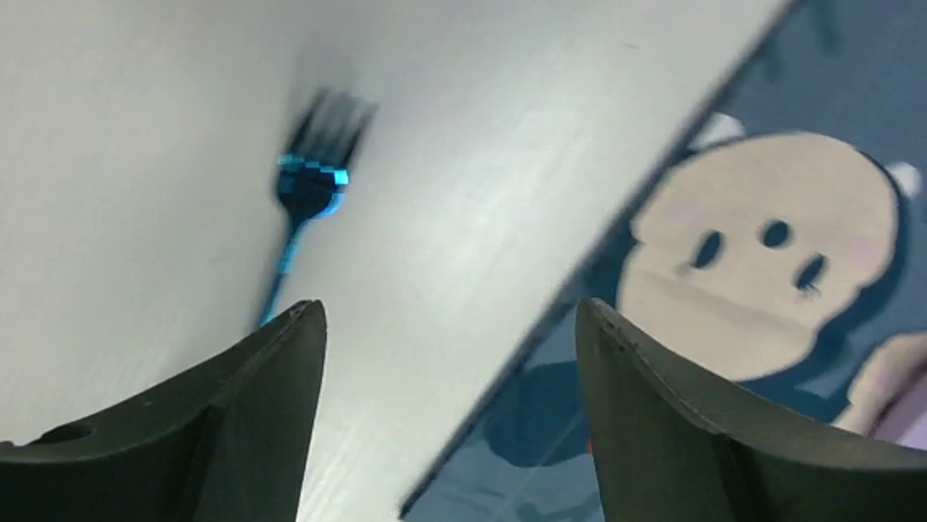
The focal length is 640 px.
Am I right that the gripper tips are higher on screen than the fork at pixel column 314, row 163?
No
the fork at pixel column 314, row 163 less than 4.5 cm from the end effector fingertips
No
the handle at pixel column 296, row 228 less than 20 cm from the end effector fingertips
Yes
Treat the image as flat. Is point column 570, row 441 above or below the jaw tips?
Below
